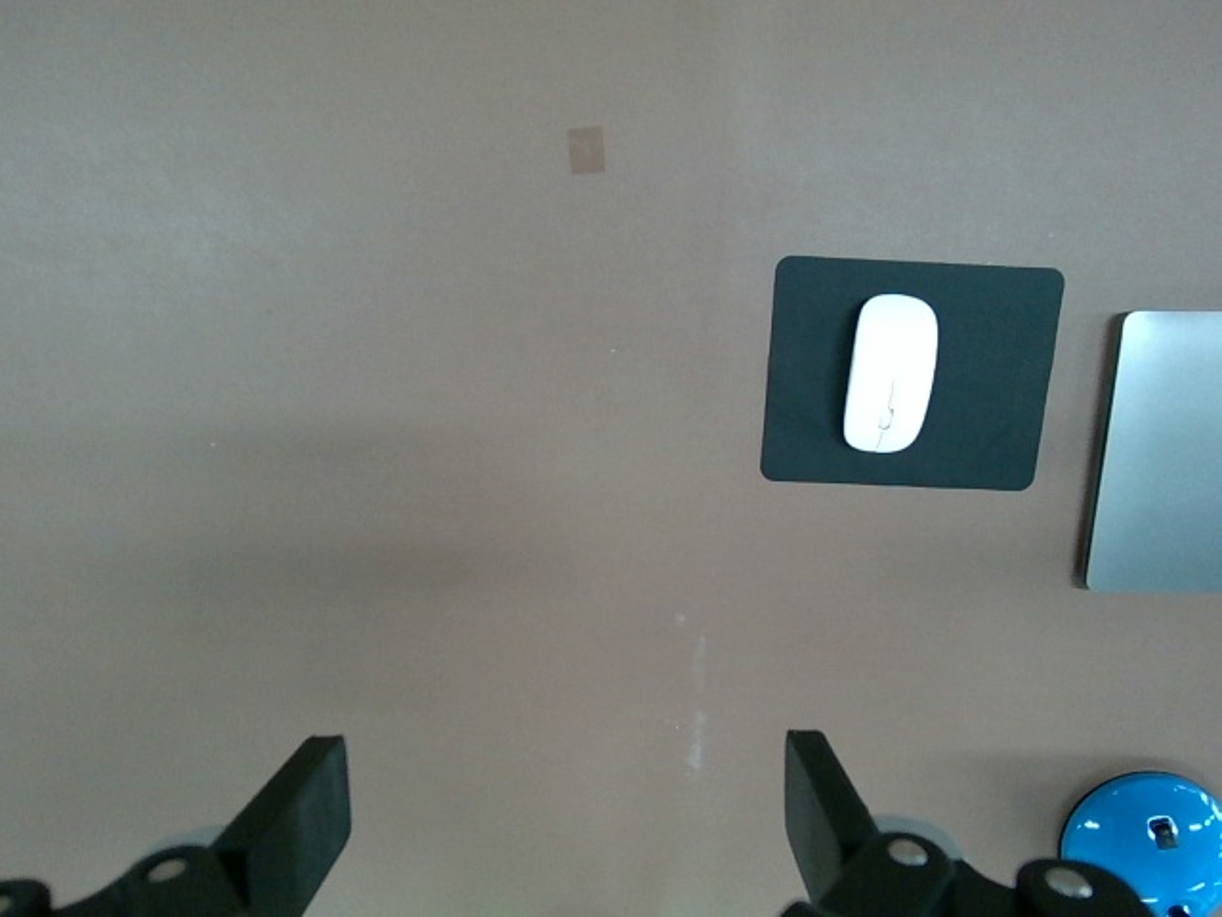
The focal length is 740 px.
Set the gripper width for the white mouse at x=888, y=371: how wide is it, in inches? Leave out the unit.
2.3
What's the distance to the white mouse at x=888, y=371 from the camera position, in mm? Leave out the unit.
515
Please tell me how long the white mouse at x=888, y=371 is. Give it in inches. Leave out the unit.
4.4
